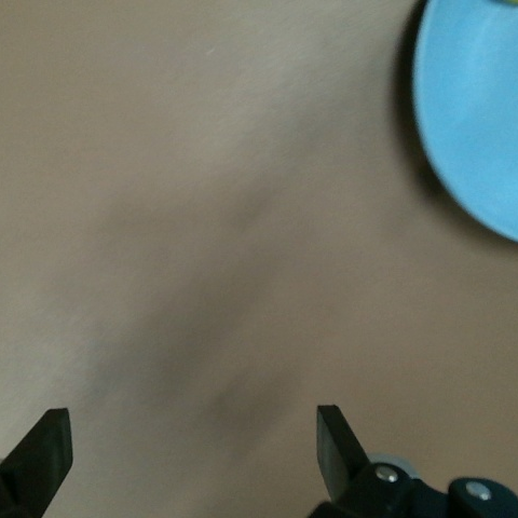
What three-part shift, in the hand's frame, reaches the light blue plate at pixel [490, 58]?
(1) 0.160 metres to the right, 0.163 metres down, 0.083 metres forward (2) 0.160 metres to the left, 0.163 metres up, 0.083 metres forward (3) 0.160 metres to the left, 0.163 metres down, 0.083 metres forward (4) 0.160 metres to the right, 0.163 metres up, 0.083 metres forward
(4) 0.160 metres to the right, 0.163 metres up, 0.083 metres forward
